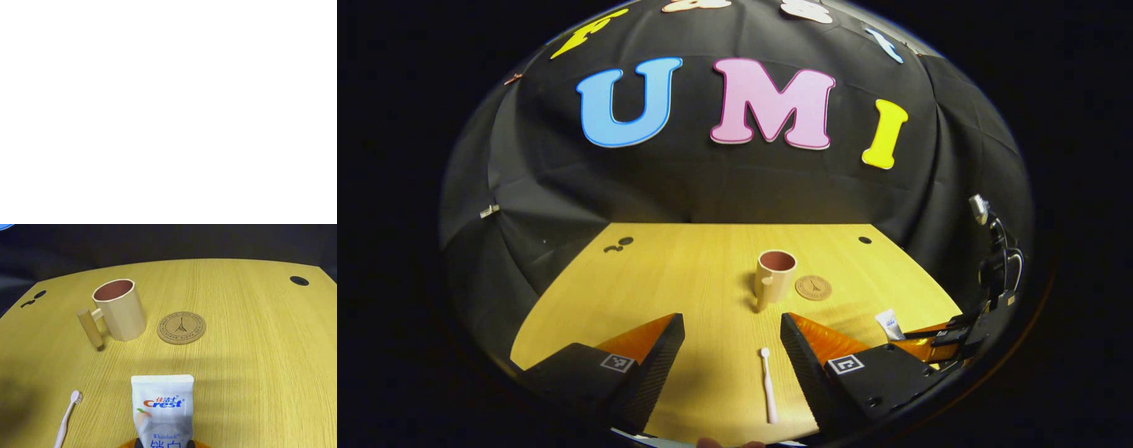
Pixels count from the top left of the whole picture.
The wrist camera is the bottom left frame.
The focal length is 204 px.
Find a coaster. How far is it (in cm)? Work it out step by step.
Position in the image: (181, 328)
Opposite edges: (158, 328), (206, 328)
Size in the image = 206 - 158 = 48 px
Real size ≈ 9.3 cm
Distance from the camera = focal length · real size / size in the image = 204 · 9.3 / 48 = 39.5 cm
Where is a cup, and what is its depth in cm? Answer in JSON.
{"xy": [119, 309], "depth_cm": 33.4}
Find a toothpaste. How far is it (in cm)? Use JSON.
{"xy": [162, 425], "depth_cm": 13.2}
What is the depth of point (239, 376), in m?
0.296
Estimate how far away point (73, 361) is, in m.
0.380
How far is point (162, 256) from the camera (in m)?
0.584
